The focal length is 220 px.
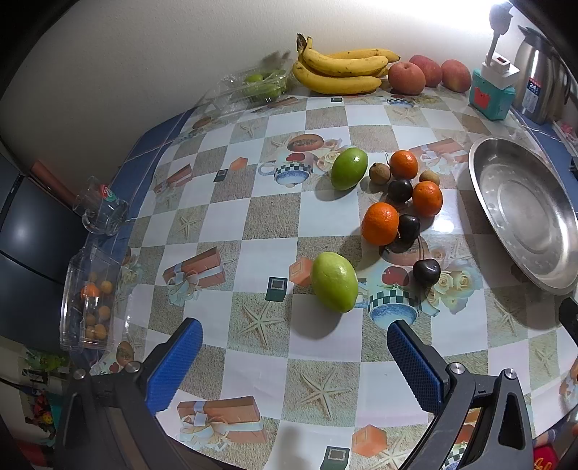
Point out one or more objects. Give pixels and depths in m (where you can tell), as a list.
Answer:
- table (253, 224): 0.257 m
- dark plum (408, 227): 0.188 m
- glass mug (103, 213)
- stemmed dark cherry (426, 272): 0.169 m

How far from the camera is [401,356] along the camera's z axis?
8.9cm

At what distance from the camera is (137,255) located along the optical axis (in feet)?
0.980

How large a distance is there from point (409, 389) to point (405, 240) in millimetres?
143

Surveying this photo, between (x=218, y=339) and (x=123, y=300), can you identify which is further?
(x=123, y=300)

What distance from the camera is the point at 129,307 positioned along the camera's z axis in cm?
26.4

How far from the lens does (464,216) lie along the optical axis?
0.634 feet

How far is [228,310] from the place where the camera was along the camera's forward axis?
0.730ft

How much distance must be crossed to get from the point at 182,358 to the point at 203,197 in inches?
10.53

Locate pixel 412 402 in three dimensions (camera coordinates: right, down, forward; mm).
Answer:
(104, 129, 142)

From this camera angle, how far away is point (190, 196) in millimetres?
311

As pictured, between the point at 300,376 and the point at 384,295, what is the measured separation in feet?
0.345

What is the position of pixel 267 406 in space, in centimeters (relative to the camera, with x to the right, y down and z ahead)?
(-2.3, 14.1, 17.2)

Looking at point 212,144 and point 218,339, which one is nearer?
point 218,339

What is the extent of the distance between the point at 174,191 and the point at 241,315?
25.3 cm

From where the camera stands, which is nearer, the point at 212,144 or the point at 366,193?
the point at 366,193

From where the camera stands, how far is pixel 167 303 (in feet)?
0.811

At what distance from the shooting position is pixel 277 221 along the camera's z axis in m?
0.249
